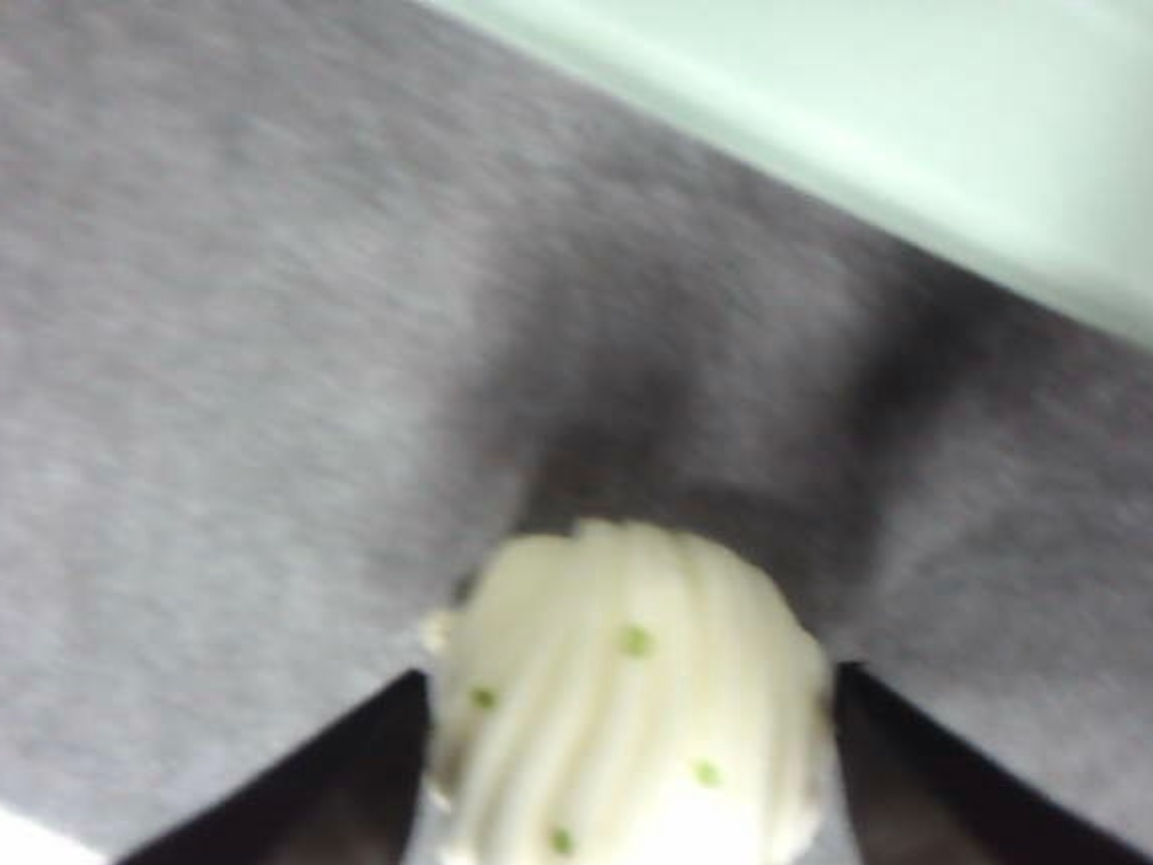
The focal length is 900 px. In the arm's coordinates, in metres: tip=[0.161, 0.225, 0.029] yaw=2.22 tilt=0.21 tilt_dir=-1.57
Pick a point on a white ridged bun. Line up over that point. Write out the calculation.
White ridged bun: at (630, 761)
Spot straight below the gripper: (635, 697)
Gap right in the image: about 0.003 m
Gap up in the image: about 0.006 m (measured parallel to the ground, though from here the point appears below the landing spot)
Image right, in the arm's axes = (cos(yaw), sin(yaw)) = (cos(2.22), sin(2.22)) = (-0.605, 0.797)
Image up, in the arm's axes = (-sin(yaw), cos(yaw)) = (-0.797, -0.605)
Move = gap right * image right + gap up * image up = 0.003 * (-0.605, 0.797) + 0.006 * (-0.797, -0.605) = (-0.007, -0.001) m
Target = tip + move = (0.161, 0.225) + (-0.007, -0.001) = (0.154, 0.224) m
Length of the move = sqrt((-0.007)^2 + (-0.001)^2) = 0.007 m
Already lined up (within 0.02 m)? 0.007 < 0.02, so yes
